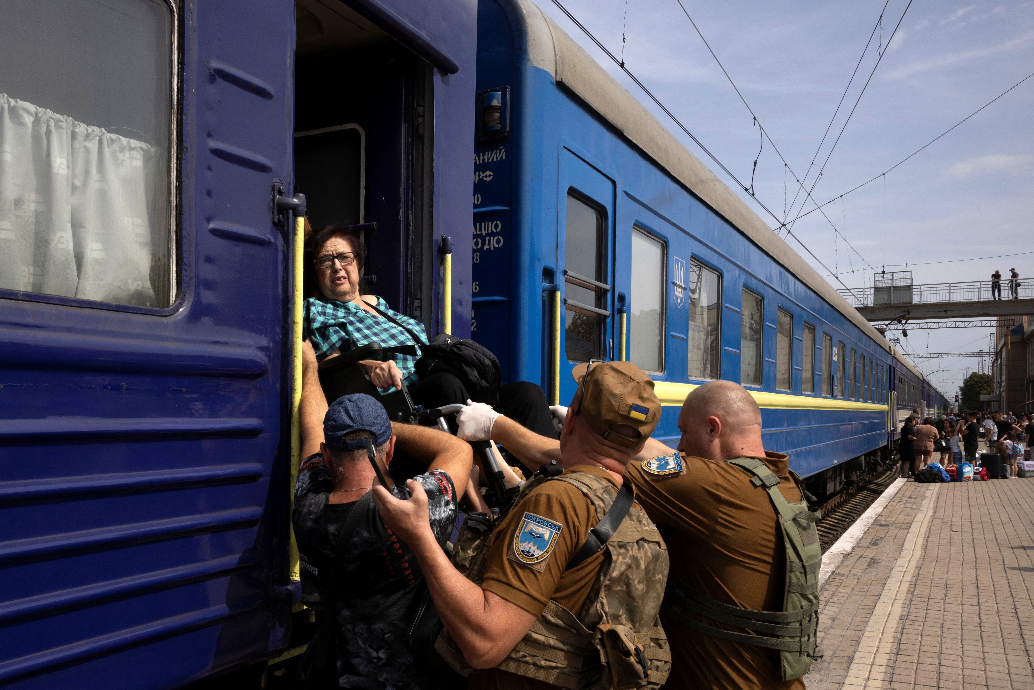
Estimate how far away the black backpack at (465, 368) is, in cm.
268.6
